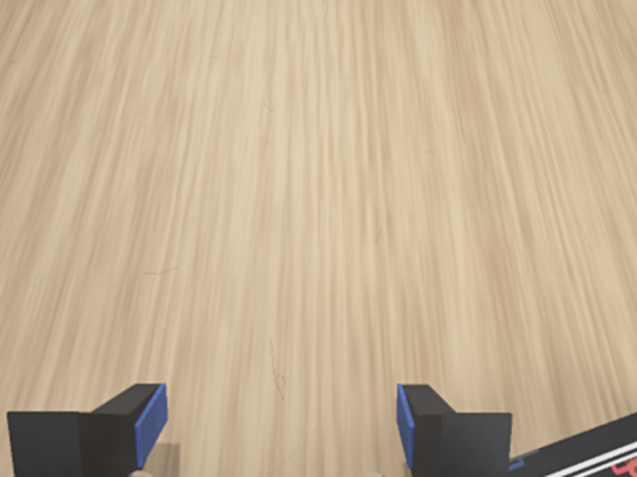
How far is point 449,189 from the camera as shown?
6.95 inches

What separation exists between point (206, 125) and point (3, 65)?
0.251ft

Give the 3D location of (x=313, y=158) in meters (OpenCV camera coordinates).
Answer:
(-0.002, -0.026, 0.180)

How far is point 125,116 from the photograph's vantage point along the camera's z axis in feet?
0.609

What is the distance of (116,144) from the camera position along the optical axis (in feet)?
0.588

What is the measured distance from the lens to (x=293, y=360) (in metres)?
0.145

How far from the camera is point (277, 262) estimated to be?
0.160m

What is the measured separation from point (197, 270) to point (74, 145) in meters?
0.062

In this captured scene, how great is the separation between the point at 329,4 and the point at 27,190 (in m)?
0.131

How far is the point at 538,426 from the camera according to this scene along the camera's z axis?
5.48 inches

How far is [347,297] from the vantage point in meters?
0.155

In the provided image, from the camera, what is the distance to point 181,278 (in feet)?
0.511

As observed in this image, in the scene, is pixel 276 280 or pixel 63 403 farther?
pixel 276 280

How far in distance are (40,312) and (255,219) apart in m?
0.063

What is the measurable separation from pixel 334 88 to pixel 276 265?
7.3 cm

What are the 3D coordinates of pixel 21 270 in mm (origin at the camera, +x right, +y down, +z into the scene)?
(-82, 9, 155)

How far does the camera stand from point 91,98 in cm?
18.9

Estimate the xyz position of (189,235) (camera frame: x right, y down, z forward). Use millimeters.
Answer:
(-38, -1, 163)

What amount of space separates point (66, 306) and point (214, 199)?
0.167 feet
